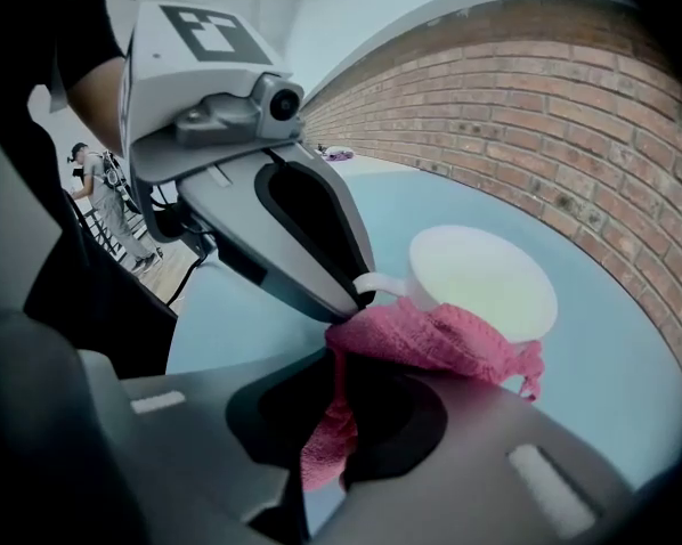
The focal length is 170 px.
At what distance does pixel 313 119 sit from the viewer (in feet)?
6.431

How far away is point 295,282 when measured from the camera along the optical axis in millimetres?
69

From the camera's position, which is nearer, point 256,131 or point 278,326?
point 256,131

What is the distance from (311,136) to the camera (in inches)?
87.96

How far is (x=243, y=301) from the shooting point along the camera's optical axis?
0.576 feet

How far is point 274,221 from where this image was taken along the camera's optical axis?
69 mm

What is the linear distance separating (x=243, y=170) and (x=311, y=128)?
299.6 cm

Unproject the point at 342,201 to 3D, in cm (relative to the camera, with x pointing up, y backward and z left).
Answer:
(4.4, -10.0, -0.1)

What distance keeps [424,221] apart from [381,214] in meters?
0.083

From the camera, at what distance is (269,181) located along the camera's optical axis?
7.6 centimetres

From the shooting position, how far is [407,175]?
1.948ft

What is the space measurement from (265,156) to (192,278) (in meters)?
0.232

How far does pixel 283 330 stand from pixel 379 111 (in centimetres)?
120.8

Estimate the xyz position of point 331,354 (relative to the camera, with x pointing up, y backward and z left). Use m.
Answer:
(-0.049, -0.098, 0.006)

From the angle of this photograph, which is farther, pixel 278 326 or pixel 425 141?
pixel 425 141

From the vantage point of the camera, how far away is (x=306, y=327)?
15.0cm

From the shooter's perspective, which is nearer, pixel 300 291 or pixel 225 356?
pixel 300 291
